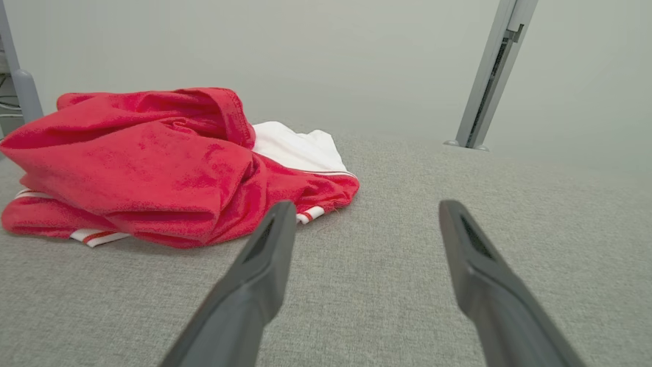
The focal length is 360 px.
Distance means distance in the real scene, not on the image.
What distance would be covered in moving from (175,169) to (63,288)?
9.0cm

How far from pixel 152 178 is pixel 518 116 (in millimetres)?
741

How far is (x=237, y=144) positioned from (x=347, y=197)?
0.09 m

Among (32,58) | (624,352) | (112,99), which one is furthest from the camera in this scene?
(32,58)

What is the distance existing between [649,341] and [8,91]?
160.3 cm

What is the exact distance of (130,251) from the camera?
25.3 centimetres

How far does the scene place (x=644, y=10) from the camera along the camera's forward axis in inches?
23.39

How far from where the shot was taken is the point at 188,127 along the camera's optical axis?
0.28 m

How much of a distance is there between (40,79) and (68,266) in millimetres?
804

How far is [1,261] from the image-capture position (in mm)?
244

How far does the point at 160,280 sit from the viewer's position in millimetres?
234

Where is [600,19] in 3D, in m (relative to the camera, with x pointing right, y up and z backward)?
(0.527, 0.315, -0.616)

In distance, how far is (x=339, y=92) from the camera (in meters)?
0.77

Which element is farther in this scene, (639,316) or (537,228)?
(537,228)

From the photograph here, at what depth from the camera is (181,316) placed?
21.5 cm

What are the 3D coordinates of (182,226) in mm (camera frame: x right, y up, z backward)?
(-86, -26, -235)

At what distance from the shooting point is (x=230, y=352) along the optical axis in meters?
0.07

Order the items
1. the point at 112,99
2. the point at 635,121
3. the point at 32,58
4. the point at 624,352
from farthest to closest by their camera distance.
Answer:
the point at 32,58 → the point at 635,121 → the point at 112,99 → the point at 624,352

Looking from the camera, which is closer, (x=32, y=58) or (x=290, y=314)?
(x=290, y=314)

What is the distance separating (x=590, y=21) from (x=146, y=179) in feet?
2.58

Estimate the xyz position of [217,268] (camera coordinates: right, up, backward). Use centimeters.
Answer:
(-6.7, -5.3, -24.4)

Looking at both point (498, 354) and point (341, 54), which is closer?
point (498, 354)

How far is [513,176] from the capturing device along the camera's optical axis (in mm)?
387
